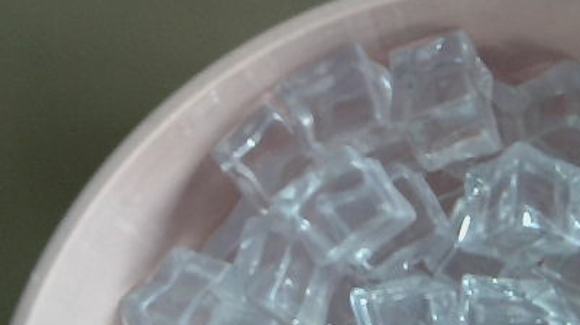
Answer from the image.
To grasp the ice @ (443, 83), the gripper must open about 24 mm.
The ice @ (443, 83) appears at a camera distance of 156 mm.
